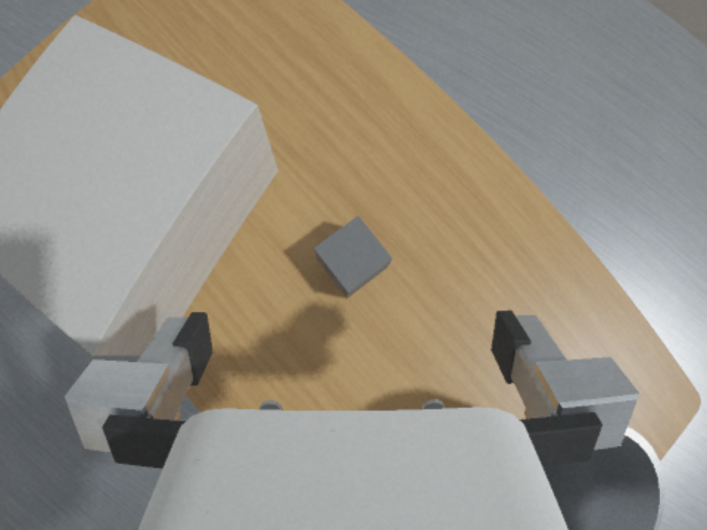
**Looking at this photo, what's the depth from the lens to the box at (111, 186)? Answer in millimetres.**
180 mm.

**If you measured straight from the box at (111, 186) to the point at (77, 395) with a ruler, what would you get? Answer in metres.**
0.102 m.

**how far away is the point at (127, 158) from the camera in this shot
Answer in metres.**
0.182 m.

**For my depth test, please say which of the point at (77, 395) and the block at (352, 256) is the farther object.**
The block at (352, 256).

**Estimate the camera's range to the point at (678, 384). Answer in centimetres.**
25.0 cm.

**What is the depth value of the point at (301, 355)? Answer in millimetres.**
248 mm.

